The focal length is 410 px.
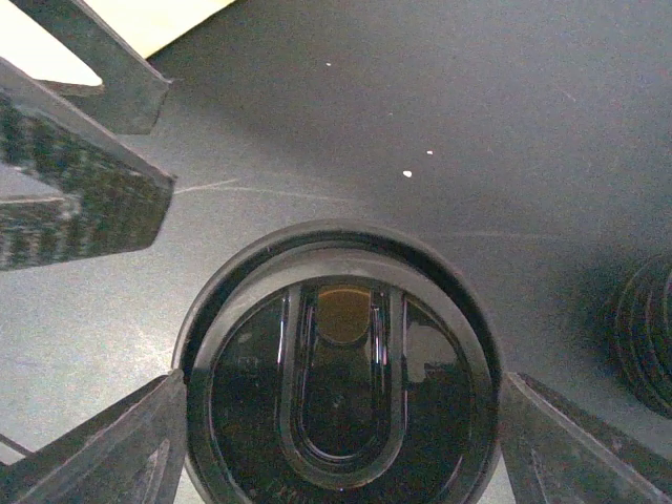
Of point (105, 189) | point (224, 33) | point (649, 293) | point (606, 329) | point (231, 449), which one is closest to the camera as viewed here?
point (105, 189)

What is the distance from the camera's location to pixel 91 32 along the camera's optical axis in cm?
9.5

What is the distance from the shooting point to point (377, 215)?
225mm

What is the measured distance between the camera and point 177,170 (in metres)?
0.24

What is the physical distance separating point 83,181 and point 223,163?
176mm

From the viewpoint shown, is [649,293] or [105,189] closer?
[105,189]

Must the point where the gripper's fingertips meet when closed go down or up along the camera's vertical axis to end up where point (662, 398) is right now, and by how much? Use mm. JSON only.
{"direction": "down", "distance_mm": 32}

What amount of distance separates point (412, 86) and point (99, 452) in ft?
0.75

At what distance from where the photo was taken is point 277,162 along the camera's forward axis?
0.23 metres

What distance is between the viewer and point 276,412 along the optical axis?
0.09 m

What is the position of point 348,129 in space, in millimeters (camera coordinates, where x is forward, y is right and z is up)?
(233, 9, 70)

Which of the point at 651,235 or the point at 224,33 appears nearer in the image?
the point at 651,235

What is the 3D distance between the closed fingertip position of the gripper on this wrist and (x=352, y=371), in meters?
0.006

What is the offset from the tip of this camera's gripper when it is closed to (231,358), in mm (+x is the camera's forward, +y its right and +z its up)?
(0, -26, 9)

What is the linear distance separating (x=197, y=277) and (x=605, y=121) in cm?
24.1

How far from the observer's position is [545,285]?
0.21 m

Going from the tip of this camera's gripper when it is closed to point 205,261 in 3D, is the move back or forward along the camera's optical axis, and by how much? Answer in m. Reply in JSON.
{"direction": "forward", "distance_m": 0.132}

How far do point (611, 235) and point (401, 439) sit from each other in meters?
0.19

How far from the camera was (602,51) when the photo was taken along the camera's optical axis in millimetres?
230

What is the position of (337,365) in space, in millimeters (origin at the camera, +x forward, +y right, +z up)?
(98, 1, -27)

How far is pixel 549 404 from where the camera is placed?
76 mm

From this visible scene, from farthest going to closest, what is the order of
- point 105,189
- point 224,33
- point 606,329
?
point 224,33 → point 606,329 → point 105,189

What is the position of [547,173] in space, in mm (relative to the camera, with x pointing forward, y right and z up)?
(223, 118, 43)

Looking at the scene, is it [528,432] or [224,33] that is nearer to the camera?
[528,432]

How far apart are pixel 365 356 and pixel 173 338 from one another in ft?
0.52

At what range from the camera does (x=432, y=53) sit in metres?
0.24

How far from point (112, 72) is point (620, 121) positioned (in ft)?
0.81
